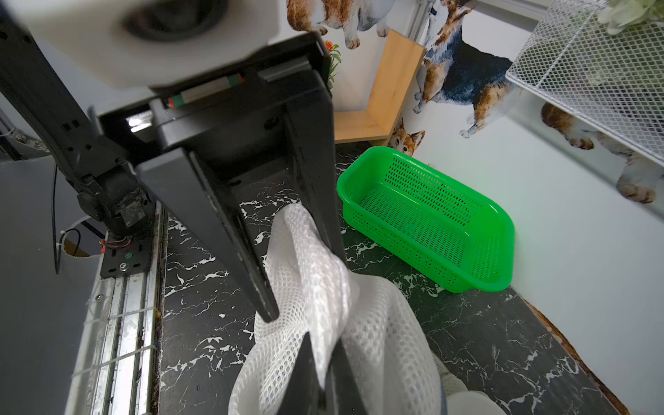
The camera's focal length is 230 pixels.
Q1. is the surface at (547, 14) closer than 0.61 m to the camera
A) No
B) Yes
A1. B

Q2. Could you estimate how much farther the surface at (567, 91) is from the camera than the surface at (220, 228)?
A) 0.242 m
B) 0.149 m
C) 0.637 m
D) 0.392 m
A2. A

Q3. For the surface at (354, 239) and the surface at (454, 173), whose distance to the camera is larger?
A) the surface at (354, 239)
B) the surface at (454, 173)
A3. B

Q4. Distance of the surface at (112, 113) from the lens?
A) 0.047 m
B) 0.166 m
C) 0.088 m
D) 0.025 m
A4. C

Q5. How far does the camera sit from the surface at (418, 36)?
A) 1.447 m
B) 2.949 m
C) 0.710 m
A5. C

